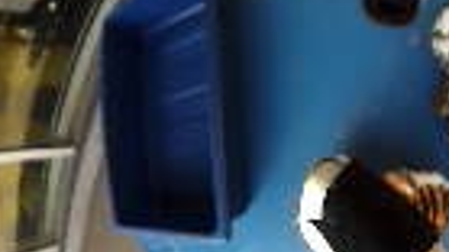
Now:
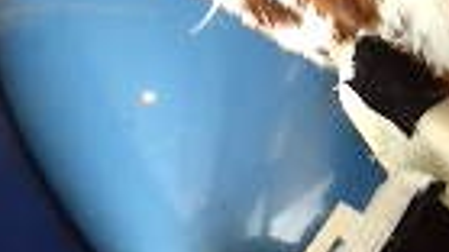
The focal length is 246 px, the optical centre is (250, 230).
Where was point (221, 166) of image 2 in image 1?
[360, 119]
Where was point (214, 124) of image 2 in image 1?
[365, 104]
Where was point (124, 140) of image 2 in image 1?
[321, 93]
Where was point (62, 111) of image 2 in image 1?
[289, 66]
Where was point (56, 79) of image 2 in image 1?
[295, 51]
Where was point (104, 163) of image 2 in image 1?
[302, 98]
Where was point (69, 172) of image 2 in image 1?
[270, 93]
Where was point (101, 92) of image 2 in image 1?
[321, 71]
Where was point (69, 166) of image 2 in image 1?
[272, 90]
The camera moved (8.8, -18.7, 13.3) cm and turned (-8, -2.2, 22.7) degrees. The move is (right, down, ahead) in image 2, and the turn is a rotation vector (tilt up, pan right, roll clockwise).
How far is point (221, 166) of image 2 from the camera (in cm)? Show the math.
Match in image 1: (360, 119)
Lens distortion: too large to triangulate
Depth by eye ≈ 11.2 cm
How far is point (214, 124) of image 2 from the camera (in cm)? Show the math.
Match in image 1: (365, 104)
Lens distortion: too large to triangulate
Depth by eye ≈ 10.2 cm
